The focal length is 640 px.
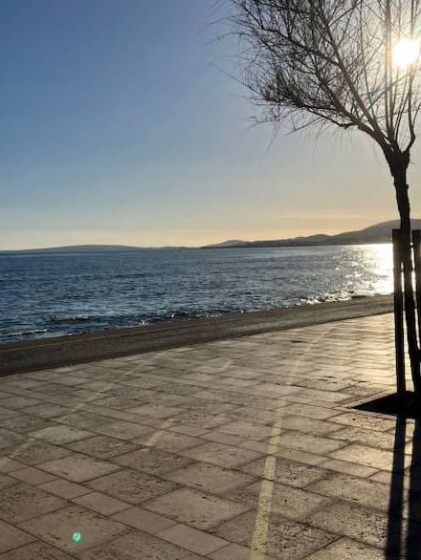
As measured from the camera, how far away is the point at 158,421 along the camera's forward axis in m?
6.42

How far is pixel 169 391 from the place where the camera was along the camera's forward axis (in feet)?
25.7

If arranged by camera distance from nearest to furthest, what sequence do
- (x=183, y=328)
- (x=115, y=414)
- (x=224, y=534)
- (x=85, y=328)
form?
(x=224, y=534), (x=115, y=414), (x=183, y=328), (x=85, y=328)

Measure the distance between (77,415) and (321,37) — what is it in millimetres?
4772

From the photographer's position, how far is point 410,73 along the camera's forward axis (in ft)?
21.4

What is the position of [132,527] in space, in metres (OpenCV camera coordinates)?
(-0.48, 1.53, 3.96)

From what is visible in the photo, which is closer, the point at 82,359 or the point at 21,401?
the point at 21,401

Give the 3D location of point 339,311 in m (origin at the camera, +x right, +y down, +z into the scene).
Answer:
(3.45, 0.84, 17.07)

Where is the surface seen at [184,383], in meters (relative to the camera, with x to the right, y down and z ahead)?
(-0.33, 1.33, 8.21)

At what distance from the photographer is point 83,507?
4.33 metres

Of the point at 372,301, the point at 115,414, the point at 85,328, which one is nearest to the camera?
the point at 115,414

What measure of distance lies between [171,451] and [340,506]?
179cm

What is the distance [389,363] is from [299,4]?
4.84m

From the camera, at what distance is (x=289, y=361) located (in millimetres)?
9369

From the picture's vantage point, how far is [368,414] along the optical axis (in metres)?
6.26

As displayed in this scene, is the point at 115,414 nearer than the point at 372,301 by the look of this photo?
Yes

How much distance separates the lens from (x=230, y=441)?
5588mm

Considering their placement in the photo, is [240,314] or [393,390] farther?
[240,314]

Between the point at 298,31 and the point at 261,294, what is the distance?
130 feet

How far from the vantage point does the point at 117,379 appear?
8766 mm

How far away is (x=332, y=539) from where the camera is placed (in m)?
3.61

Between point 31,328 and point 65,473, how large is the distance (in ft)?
81.2

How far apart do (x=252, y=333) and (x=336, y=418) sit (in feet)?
22.9
